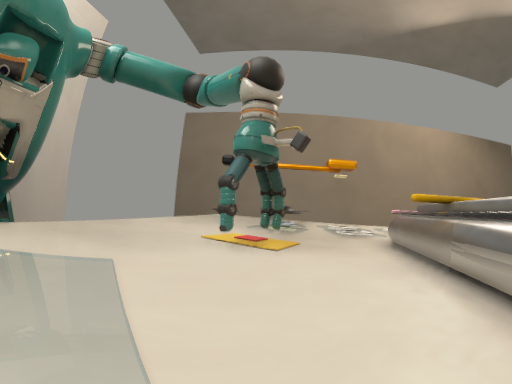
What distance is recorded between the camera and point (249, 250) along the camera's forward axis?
12.20 inches

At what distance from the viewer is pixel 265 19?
6.046 feet

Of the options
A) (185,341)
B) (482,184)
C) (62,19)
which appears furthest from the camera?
(482,184)

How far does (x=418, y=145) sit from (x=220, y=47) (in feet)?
7.17

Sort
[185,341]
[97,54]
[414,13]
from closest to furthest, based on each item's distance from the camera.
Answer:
[185,341]
[97,54]
[414,13]

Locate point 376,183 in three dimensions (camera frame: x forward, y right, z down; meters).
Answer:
(2.020, 1.043, -0.074)

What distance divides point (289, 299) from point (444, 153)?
8.335ft

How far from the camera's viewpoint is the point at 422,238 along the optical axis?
27.8 centimetres

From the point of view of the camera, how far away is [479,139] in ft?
6.06

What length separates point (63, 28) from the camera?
1.101 feet

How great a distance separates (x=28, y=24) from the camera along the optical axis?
0.28 metres

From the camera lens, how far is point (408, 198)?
6.436 feet

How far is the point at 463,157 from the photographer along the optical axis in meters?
1.88

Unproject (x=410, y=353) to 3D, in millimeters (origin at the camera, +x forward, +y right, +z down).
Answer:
(76, 64, 66)

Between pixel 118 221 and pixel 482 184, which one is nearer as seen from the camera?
pixel 118 221

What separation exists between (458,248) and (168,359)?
24.9cm

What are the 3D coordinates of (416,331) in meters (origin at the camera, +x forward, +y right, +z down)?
(0.094, 0.079, 0.069)

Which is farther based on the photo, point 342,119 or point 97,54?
point 342,119

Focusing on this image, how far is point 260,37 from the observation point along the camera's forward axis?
6.961ft

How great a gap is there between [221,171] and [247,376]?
7.255 feet

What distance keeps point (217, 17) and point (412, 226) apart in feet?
7.42

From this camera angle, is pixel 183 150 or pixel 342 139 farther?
pixel 183 150

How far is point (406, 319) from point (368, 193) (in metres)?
2.11
